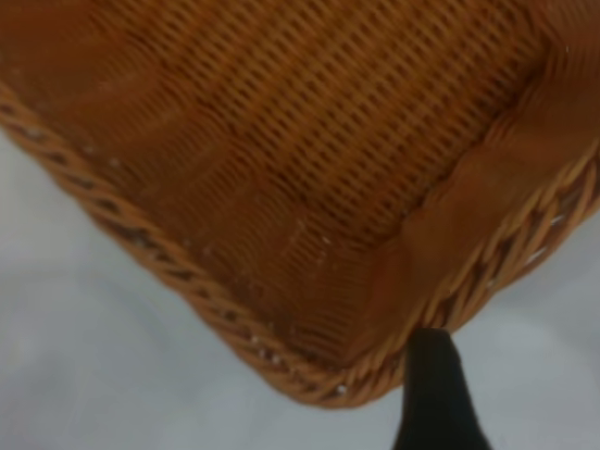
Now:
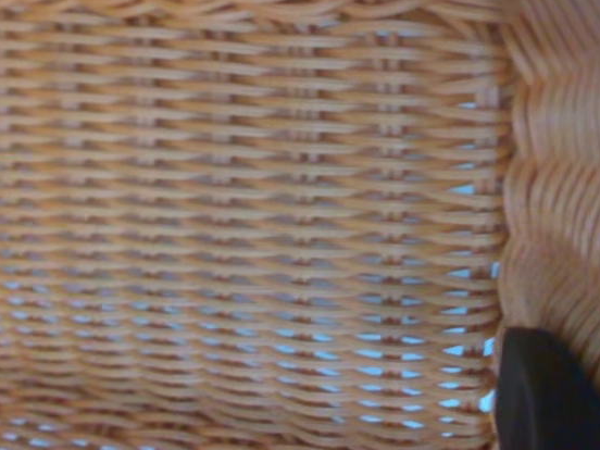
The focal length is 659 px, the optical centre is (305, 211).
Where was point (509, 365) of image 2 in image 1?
on the gripper
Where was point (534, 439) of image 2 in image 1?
on the gripper
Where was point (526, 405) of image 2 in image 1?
on the gripper
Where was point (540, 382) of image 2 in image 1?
on the gripper
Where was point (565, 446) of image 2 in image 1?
on the gripper
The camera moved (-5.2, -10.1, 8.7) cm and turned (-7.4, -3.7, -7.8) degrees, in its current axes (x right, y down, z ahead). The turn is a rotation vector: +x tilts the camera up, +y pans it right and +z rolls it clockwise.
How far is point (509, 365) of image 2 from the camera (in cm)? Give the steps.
Same point in image 1: it moves with the camera, so can't triangulate
Depth: about 11.2 cm
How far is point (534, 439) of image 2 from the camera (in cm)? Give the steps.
Same point in image 1: it moves with the camera, so can't triangulate
Depth: about 8.9 cm
